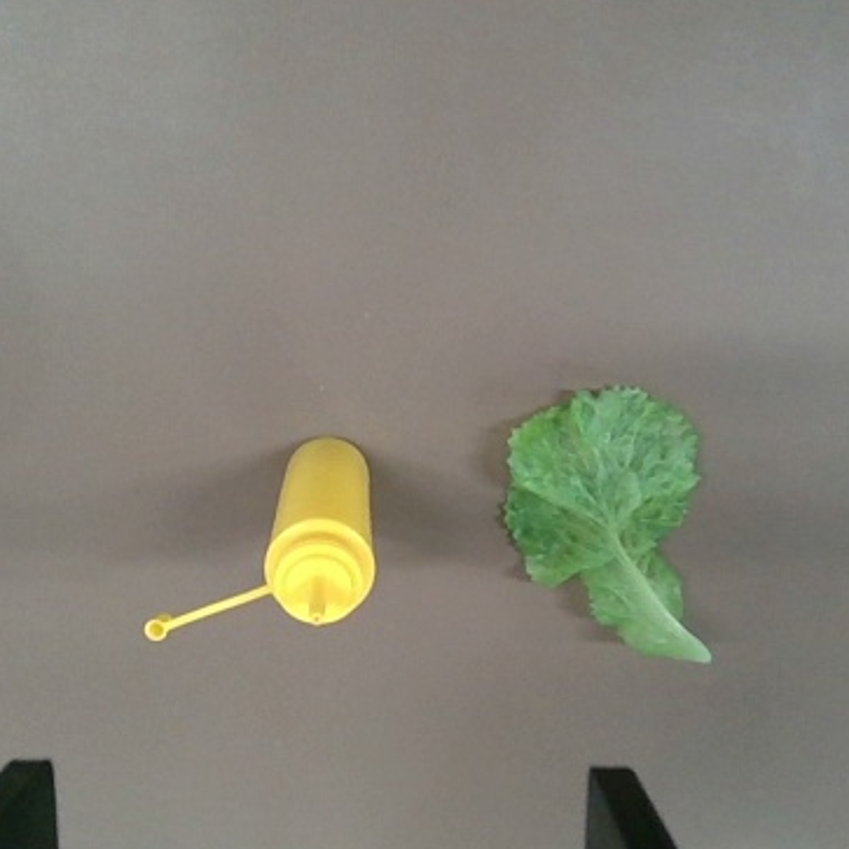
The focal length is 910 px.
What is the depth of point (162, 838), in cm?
59.0
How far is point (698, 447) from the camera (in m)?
0.518
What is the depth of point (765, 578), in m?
0.541
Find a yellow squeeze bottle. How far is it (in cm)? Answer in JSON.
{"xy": [319, 560], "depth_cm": 37.3}
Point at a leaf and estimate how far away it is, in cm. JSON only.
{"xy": [604, 478], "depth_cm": 50.4}
